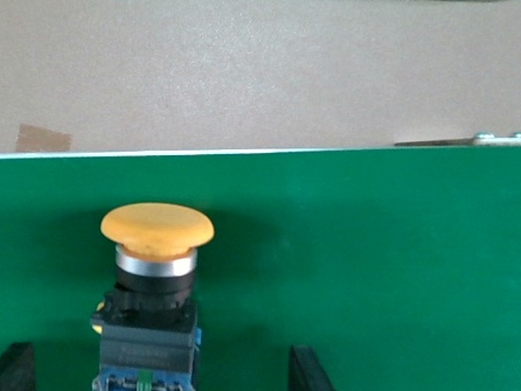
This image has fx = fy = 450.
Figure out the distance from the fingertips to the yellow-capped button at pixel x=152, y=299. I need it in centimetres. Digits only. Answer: 2.9
